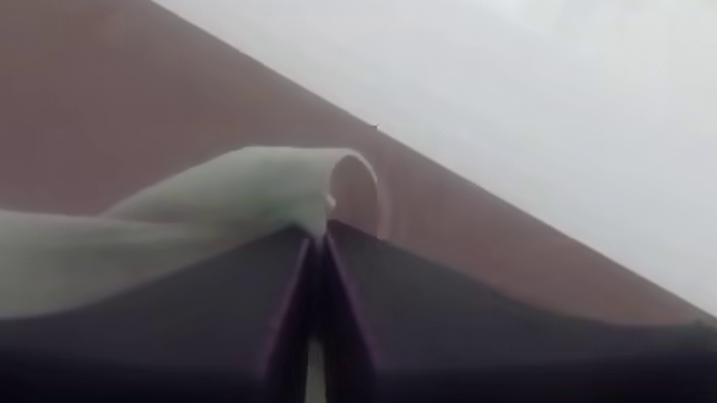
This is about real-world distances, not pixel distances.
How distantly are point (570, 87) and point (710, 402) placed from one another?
0.993 ft

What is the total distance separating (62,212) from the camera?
0.21m

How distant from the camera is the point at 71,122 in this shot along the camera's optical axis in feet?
0.72

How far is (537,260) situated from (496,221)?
21 millimetres

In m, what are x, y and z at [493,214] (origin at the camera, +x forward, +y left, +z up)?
(0.222, -0.049, -0.006)

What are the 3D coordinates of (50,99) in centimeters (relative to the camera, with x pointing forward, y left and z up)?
(22.2, 12.5, 3.7)

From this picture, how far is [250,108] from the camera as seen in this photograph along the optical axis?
8.99 inches

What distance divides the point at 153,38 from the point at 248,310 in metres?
0.20

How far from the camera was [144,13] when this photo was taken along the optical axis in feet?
0.78

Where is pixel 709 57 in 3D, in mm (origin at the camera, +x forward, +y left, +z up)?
(279, -188, 67)

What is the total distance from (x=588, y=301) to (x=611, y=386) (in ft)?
0.61

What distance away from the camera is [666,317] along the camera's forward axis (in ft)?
0.70

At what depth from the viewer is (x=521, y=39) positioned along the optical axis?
0.32m

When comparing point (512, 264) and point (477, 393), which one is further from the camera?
point (512, 264)

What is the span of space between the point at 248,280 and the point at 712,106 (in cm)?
30.3

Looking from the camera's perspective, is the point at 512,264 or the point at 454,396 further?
the point at 512,264

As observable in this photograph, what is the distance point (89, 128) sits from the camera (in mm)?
219

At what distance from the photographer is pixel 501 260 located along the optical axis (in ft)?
0.71

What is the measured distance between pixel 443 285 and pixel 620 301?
0.17 metres

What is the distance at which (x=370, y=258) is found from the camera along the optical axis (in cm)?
8.3
